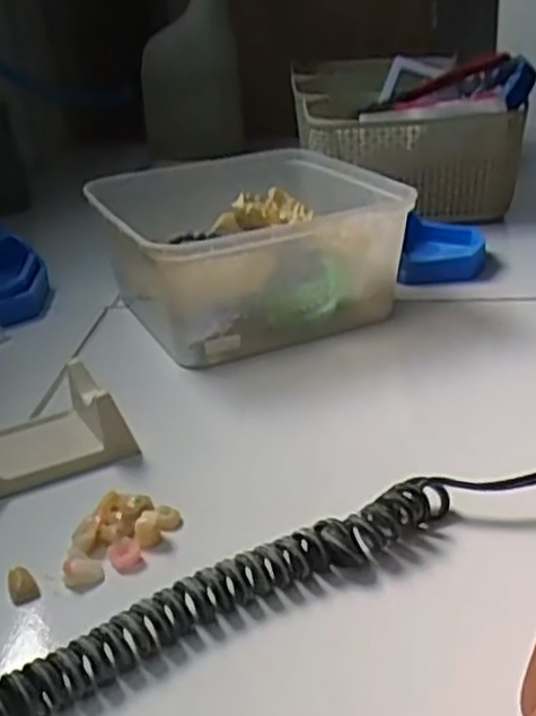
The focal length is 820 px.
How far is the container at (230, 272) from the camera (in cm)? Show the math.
Edges: (108, 254), (417, 195)
True span ≈ 19.4 cm
Apparent span = √((417 − 108)² + (254 − 195)²) = 315 px
Distance from the camera = focal length × true span ÷ apparent span = 820 × 19.4 ÷ 315 = 50.5 cm
